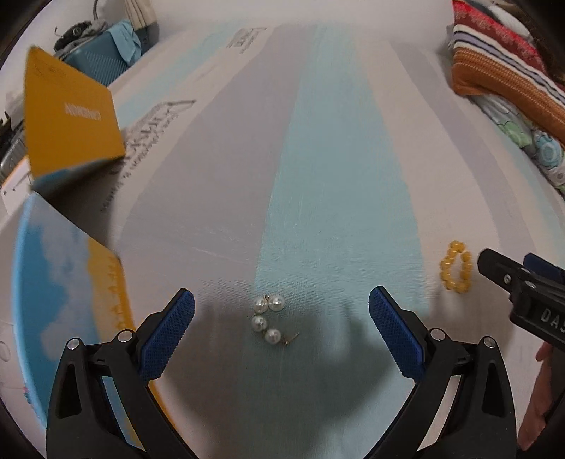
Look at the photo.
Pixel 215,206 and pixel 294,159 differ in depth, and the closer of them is pixel 215,206.
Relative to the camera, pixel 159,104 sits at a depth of 33 cm.
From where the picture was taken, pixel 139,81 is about 41 cm away.
